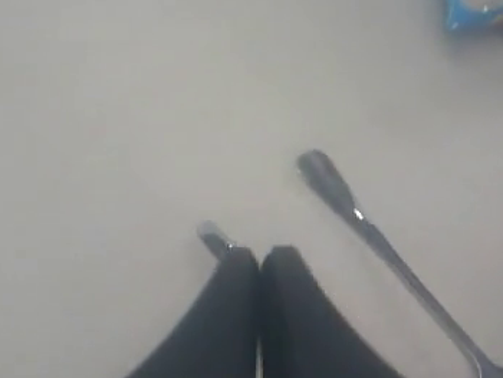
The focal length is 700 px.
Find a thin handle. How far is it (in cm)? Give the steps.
Position in the image: (322, 177)
Edge pixels: (305, 154), (451, 338)
Apparent size = sqrt((451 - 305)^2 + (338 - 154)^2) = 235 px
True size: about 11.8 cm
Depth = focal length * true size / apparent size = 700 * 11.8 / 235 = 35.1 cm
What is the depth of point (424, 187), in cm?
37.1
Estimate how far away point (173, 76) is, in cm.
41.3
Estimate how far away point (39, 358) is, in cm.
31.5
